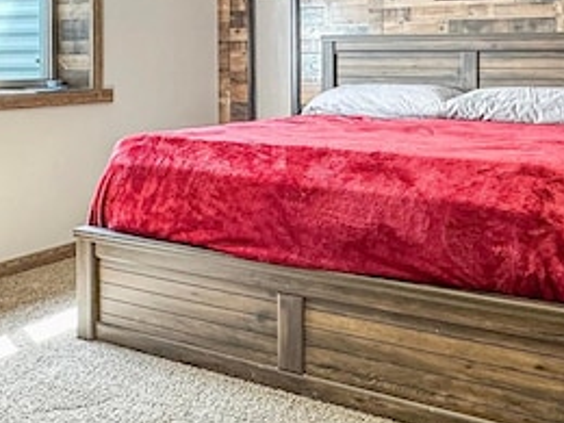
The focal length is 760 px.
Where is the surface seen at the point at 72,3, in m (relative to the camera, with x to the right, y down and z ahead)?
(-1.24, -1.25, 4.50)

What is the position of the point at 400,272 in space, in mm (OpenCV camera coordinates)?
(370, 184, 2386)

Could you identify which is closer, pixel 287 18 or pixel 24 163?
pixel 24 163

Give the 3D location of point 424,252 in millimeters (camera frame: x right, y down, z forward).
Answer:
(435, 121, 2326)

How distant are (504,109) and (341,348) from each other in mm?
2060

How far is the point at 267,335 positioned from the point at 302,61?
296 centimetres

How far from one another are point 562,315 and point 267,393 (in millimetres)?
1046

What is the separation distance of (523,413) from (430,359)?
1.00 ft

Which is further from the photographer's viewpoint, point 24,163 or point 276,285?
point 24,163

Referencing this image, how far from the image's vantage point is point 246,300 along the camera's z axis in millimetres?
2708

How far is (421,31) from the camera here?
4.76 meters

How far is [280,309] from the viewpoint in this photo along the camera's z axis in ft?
8.60

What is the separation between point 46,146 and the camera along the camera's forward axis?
4342mm

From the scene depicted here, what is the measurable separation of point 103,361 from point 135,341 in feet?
0.48

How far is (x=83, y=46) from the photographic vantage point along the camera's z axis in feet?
14.8

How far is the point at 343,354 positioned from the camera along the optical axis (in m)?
2.52

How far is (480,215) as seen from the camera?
2.23 metres

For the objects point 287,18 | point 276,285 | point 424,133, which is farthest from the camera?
point 287,18

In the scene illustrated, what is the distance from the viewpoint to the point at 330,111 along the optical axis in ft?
14.8

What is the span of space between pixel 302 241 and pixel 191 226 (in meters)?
0.48

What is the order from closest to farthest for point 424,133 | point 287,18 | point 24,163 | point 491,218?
point 491,218, point 424,133, point 24,163, point 287,18

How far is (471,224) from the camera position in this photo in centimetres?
225

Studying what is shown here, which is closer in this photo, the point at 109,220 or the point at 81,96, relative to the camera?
the point at 109,220
